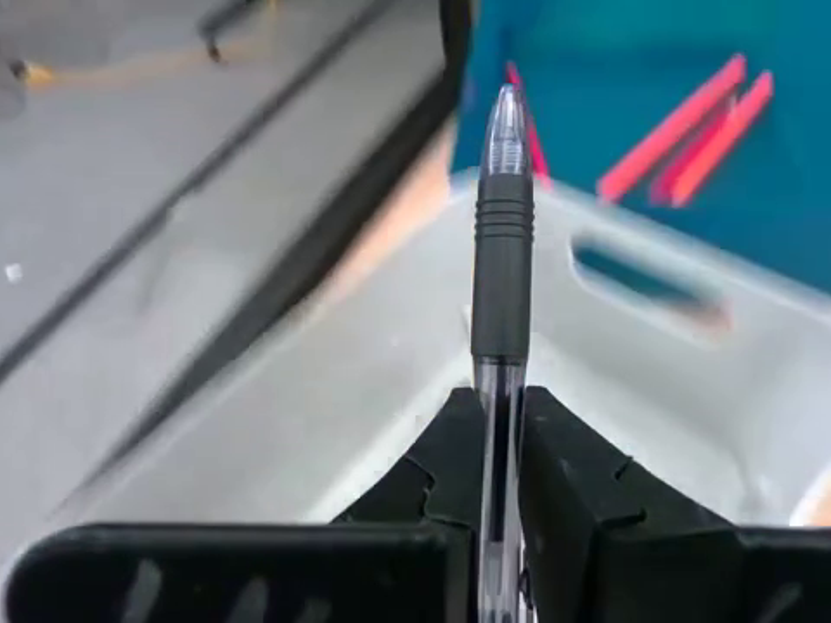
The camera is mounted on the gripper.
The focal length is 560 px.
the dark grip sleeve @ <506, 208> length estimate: 34 millimetres
